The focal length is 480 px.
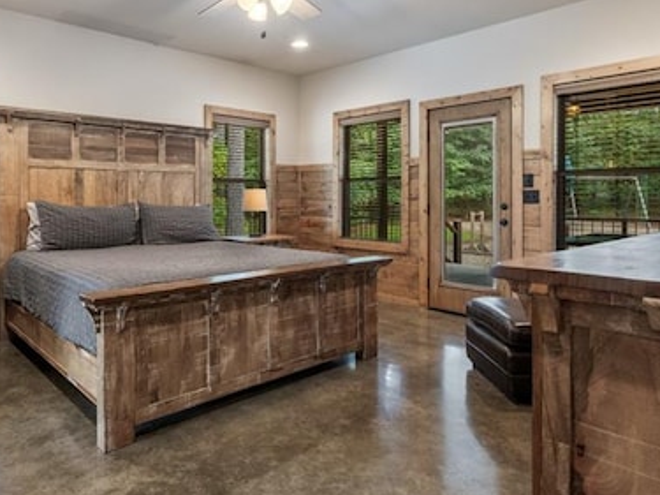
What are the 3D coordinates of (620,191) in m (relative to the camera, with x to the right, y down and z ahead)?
(2.44, -0.51, 4.44)

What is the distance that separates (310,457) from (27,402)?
1.79 m

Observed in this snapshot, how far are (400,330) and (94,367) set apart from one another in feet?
9.64

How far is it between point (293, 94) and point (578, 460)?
5999 mm

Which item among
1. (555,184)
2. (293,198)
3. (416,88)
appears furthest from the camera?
(293,198)

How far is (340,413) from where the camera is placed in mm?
2922

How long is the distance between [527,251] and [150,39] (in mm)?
4376

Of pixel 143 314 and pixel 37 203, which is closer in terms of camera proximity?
pixel 143 314

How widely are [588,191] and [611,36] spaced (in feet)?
4.31

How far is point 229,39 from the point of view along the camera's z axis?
4.89m

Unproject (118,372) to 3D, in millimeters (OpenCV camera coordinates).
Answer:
(-1058, 616, 2313)

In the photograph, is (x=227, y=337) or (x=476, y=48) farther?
(x=476, y=48)

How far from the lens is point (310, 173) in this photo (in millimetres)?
6566

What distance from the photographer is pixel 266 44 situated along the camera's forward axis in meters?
5.12

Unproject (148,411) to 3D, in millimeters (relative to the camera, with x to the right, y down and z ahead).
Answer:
(-960, 849, 2474)

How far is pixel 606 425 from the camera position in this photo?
128 centimetres

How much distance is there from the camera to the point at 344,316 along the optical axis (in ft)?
11.8

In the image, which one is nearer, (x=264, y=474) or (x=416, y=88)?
(x=264, y=474)

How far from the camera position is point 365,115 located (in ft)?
19.4

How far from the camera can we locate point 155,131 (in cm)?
482

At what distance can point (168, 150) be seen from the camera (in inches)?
195

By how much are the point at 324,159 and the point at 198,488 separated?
487cm

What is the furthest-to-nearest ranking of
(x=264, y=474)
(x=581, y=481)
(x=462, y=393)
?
(x=462, y=393) > (x=264, y=474) > (x=581, y=481)
